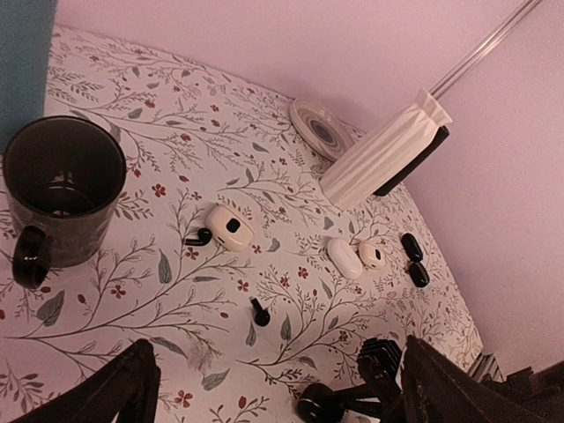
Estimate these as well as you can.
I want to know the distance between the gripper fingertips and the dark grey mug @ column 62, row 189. 24.2 centimetres
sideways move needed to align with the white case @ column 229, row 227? Left by 5.3 centimetres
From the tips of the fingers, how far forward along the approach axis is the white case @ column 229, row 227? 20.6 centimetres
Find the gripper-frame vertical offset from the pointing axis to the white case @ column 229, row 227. Down by 6.4 centimetres
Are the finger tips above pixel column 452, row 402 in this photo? Yes
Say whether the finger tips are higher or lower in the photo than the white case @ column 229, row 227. Lower
